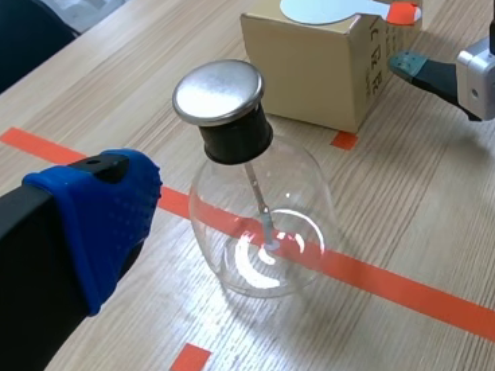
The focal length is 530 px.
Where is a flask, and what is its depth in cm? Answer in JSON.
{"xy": [261, 211], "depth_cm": 31.1}
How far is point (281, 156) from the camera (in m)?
0.314
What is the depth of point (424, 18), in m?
0.571
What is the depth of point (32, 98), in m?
0.549
